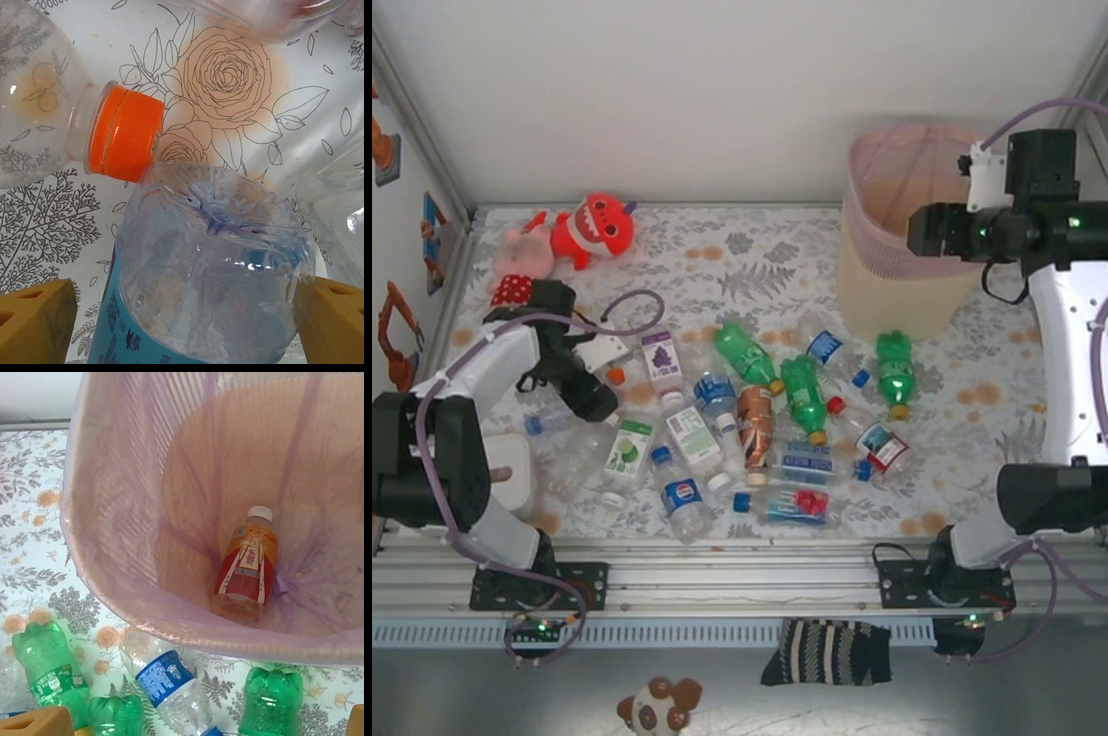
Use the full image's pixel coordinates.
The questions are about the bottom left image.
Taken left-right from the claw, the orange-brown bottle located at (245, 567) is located 4 centimeters right.
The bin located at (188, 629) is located 6 centimeters from the end effector's fingertips.
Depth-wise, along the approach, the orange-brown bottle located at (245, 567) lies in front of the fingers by 30 centimeters.
